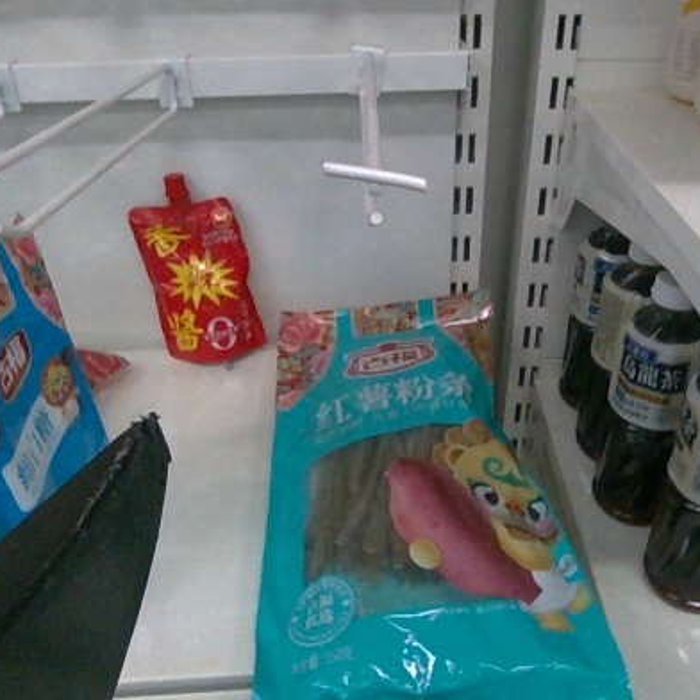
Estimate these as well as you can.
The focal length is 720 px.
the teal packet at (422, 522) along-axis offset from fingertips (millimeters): 231
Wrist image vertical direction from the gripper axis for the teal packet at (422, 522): down
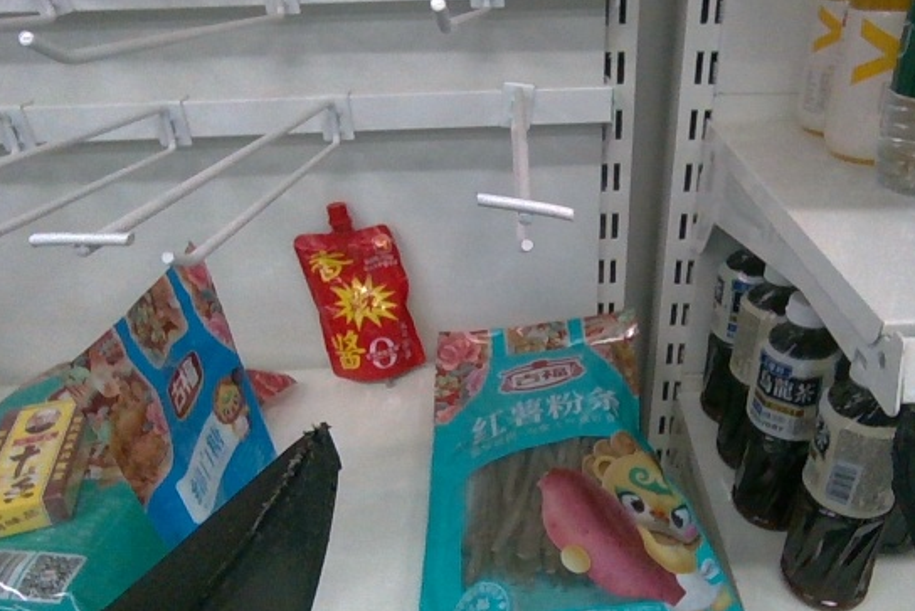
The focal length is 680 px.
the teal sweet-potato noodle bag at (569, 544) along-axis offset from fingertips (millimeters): 219
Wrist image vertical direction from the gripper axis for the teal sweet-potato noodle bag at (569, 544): down
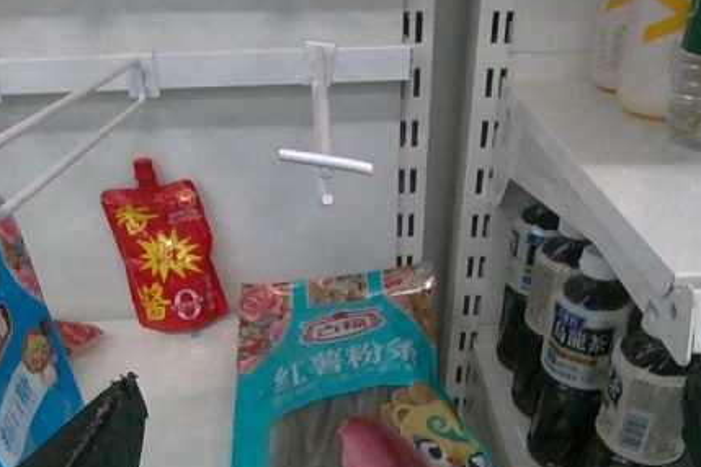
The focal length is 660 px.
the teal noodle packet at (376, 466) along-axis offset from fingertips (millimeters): 238
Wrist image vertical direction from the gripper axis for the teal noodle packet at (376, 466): down
